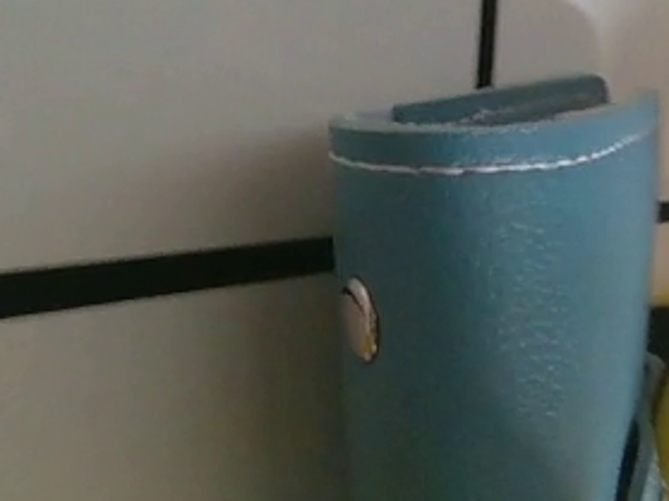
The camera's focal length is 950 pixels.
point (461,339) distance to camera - 0.072 meters
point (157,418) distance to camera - 0.091 meters
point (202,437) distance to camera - 0.095 meters
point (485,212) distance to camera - 0.069 meters
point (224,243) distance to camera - 0.094 meters
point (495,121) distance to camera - 0.103 meters
